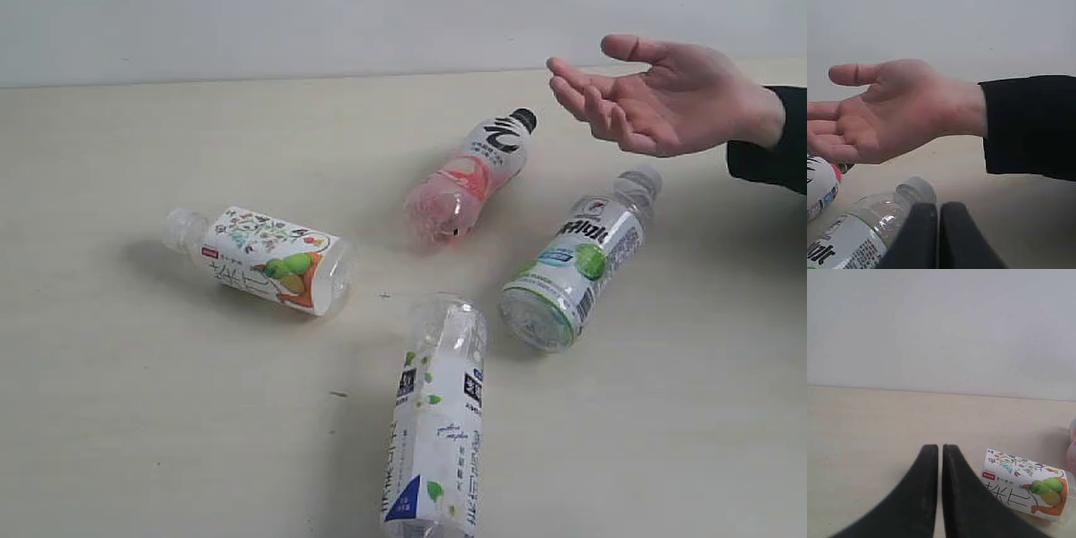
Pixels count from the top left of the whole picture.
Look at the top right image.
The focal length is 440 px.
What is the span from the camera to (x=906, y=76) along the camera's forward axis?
35.2cm

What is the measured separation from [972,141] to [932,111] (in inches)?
10.94

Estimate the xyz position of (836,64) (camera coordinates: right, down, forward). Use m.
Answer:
(-0.164, -0.110, 0.680)

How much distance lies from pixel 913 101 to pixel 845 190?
0.26 metres

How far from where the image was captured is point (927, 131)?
0.34 meters

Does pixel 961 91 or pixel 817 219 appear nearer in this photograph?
pixel 961 91

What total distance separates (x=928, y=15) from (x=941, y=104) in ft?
1.17

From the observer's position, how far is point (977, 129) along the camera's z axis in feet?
1.12

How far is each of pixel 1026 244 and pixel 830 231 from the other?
0.18m

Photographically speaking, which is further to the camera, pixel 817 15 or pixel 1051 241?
pixel 817 15

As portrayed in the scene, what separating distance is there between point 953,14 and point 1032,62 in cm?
15.1

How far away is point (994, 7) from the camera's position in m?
0.65

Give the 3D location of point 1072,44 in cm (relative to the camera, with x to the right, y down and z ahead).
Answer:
(20.5, -14.1, 69.3)

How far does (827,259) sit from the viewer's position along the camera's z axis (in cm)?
35.6

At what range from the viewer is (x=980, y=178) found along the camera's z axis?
0.52 m

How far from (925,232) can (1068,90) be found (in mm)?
264

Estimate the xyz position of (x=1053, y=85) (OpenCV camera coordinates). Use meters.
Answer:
(0.087, -0.038, 0.341)

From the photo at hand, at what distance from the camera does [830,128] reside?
0.37 m

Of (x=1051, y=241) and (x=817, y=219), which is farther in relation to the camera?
(x=817, y=219)

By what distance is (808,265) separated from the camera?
1.155ft

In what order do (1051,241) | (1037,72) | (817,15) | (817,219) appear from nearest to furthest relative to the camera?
(1051,241), (817,219), (817,15), (1037,72)

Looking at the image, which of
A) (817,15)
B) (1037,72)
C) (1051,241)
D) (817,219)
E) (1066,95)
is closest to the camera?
(1066,95)

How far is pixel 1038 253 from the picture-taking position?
40.2 cm
